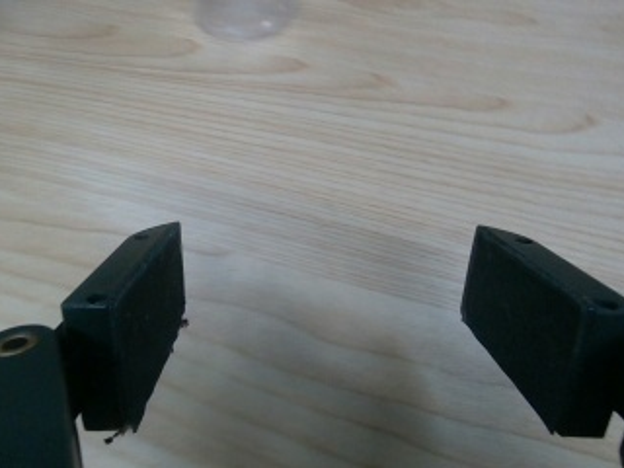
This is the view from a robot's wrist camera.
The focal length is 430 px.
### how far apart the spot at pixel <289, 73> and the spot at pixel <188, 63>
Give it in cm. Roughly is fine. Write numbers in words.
four centimetres

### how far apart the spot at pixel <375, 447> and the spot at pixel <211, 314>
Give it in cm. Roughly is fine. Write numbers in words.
six centimetres

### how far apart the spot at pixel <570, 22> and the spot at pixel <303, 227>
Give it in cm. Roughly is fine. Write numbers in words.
seventeen centimetres

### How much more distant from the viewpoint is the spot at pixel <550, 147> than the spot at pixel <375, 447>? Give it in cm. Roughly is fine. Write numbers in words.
five centimetres

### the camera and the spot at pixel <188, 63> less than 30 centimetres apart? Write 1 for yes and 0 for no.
1

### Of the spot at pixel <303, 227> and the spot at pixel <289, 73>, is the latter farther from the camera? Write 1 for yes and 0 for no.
1

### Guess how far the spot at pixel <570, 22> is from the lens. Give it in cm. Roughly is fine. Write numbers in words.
twenty centimetres

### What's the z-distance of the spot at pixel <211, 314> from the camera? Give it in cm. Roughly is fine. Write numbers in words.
thirteen centimetres

